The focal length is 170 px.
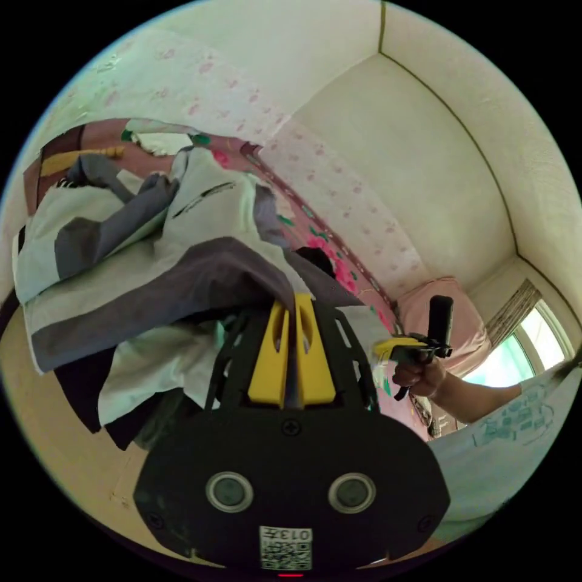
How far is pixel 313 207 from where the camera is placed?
1609 mm

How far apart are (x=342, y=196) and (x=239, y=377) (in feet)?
6.03

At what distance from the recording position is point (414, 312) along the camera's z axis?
65.92 inches

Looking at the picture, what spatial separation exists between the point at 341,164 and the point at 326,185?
26.7 cm

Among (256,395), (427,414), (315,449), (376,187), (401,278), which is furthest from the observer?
(401,278)

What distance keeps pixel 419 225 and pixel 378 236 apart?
0.49 metres

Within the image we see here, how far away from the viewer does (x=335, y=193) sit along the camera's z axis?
1500mm

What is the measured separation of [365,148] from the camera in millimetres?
1154

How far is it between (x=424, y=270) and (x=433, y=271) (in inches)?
4.99

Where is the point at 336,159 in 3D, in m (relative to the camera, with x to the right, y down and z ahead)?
(0.423, -1.311, 1.309)

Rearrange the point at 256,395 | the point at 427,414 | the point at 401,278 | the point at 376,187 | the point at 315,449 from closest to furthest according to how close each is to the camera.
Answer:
the point at 315,449 < the point at 256,395 < the point at 427,414 < the point at 376,187 < the point at 401,278

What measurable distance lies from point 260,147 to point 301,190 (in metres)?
0.66

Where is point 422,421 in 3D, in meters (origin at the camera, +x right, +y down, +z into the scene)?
(1.014, 0.979, 0.877)

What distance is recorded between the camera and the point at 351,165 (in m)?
1.30

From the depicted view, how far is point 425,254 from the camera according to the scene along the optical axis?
159.0cm

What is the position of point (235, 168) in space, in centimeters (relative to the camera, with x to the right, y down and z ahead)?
(-39.8, -88.0, 95.4)

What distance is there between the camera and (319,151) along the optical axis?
4.275ft

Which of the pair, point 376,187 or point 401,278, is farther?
point 401,278

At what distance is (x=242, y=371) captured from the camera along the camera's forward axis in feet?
0.23

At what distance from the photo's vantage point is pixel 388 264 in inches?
70.19

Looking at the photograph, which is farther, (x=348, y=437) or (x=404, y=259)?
(x=404, y=259)

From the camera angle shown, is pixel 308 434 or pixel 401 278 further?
pixel 401 278
